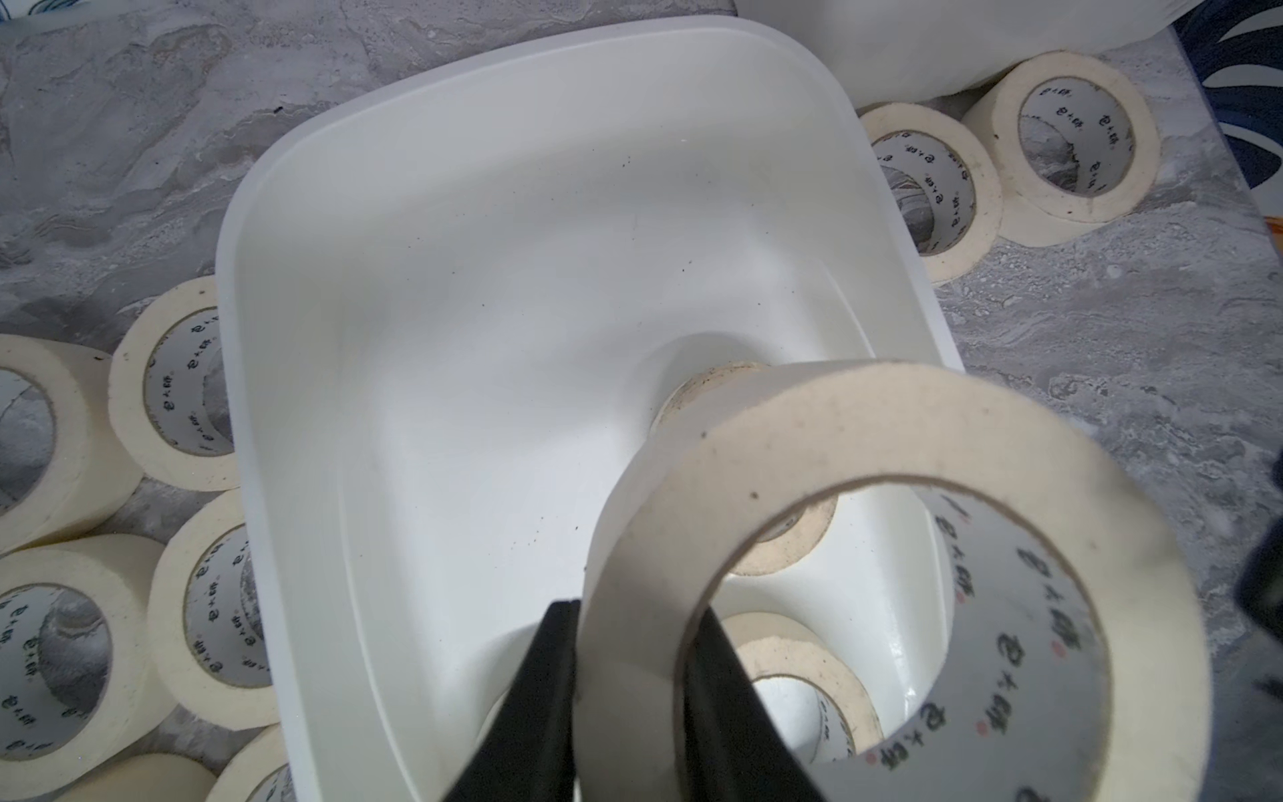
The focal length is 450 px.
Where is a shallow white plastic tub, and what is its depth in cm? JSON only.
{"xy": [599, 212], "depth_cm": 30.8}
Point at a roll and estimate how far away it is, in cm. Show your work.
Pixel: (167, 357)
Edges: (156, 299), (179, 486)
Span in the image = √((179 − 156)² + (486 − 299)²) = 188 px
Physical span ≈ 10.2 cm
Distance from the camera = focal length × physical span / span in the image = 450 × 10.2 / 188 = 24.4 cm
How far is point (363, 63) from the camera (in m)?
0.320
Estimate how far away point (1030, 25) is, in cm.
26.9
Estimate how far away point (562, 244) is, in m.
0.305
